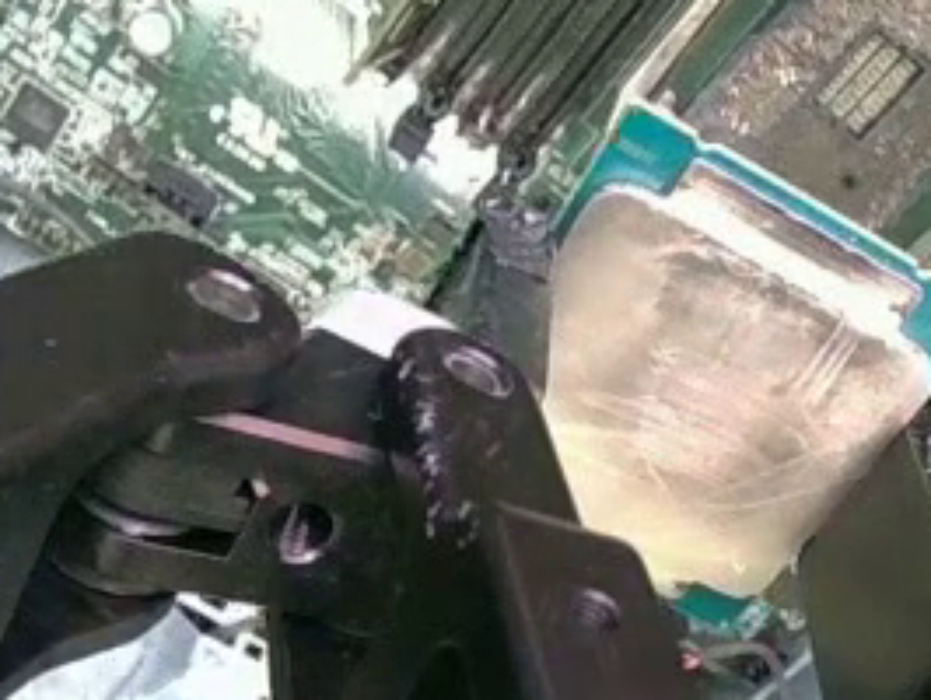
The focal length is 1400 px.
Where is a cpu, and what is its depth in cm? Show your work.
Position in the image: (733, 341)
Edge pixels: (551, 279), (863, 467)
Apparent span = √((863 − 551)² + (467 − 279)²) = 364 px
Physical span ≈ 4.0 cm
Distance = focal length × physical span / apparent span = 1400 × 4.0 / 364 = 15.4 cm
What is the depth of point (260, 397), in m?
0.104
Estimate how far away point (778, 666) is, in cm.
36.2
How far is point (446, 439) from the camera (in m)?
0.102
